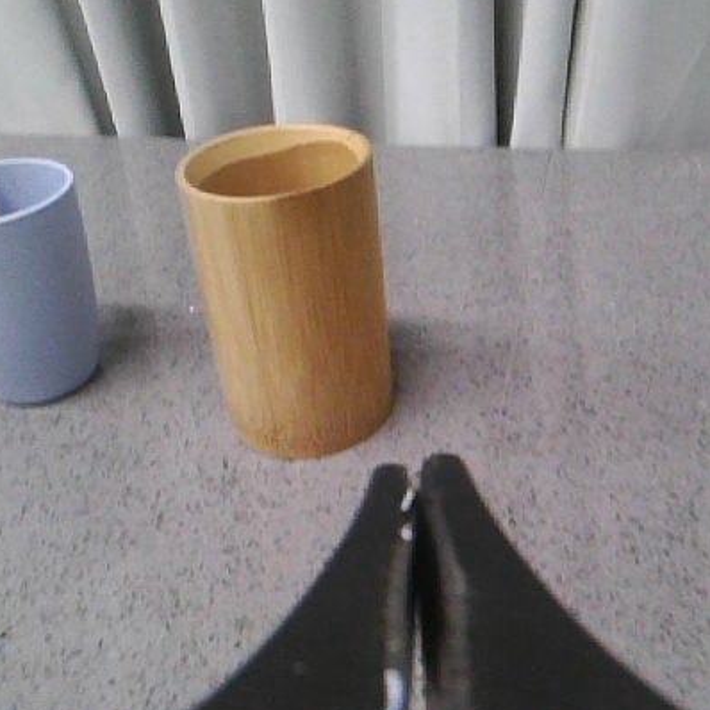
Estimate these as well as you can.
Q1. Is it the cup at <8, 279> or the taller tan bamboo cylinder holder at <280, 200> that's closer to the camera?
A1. the taller tan bamboo cylinder holder

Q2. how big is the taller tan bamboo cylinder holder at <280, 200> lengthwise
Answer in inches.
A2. 5.8 in

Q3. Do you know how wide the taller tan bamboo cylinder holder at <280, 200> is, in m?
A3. 0.075 m

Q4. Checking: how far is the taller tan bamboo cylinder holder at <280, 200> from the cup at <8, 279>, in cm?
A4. 14.8 cm

